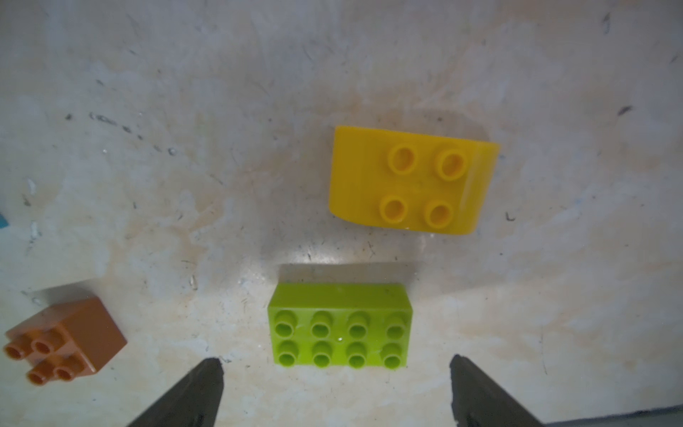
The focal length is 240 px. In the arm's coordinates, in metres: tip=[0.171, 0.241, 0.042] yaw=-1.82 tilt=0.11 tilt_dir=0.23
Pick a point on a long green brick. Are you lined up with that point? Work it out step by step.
Long green brick: at (335, 323)
Spot straight below the gripper: (339, 337)
Offset right in the picture ≈ -0.002 m
Offset up in the picture ≈ 0.007 m
Picture right, in the arm's axes = (cos(yaw), sin(yaw)) = (cos(-1.82), sin(-1.82)) = (-0.247, -0.969)
Picture up, in the arm's axes = (-sin(yaw), cos(yaw)) = (0.969, -0.247)
Move = offset right × picture right + offset up × picture up = -0.002 × (-0.247, -0.969) + 0.007 × (0.969, -0.247) = (0.007, 0.000) m
Goal = tip + move = (0.171, 0.241) + (0.007, 0.000) = (0.178, 0.241) m
Length of the move = √(0.007² + 0.000²) = 0.007 m
Lined up (within 0.02 m)? 0.007 < 0.02, so yes
